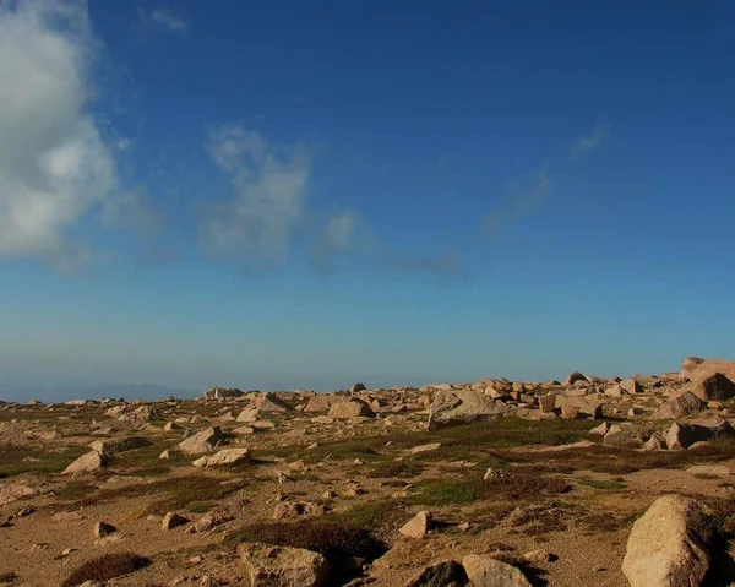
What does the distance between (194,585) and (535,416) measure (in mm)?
32908

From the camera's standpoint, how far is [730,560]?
46.2ft

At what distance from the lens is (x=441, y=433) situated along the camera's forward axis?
3881cm

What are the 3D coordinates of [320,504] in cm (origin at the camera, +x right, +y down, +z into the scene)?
(-172, 768, 2175)

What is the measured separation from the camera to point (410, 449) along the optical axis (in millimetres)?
33156

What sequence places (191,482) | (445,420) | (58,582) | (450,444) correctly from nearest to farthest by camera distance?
(58,582)
(191,482)
(450,444)
(445,420)

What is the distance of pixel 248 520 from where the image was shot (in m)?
20.8

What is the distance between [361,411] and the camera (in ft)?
169

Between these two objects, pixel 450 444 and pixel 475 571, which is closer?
pixel 475 571

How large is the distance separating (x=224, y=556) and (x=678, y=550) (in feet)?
39.3

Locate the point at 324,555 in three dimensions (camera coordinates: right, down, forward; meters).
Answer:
(-1.16, 6.97, 15.87)

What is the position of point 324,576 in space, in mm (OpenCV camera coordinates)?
(-1134, 7378, 15555)

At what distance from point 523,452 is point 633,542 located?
54.2 ft

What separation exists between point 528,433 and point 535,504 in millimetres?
17455

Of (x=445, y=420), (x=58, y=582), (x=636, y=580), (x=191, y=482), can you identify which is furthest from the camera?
(x=445, y=420)

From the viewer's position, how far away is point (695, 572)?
13.2 meters

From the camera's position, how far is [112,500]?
84.4ft

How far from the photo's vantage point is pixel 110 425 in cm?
5553

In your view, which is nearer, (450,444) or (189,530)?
(189,530)

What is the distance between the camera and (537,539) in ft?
55.3

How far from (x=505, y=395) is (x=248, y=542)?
3654 cm

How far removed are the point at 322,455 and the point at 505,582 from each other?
1801 cm

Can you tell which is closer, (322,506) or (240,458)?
(322,506)
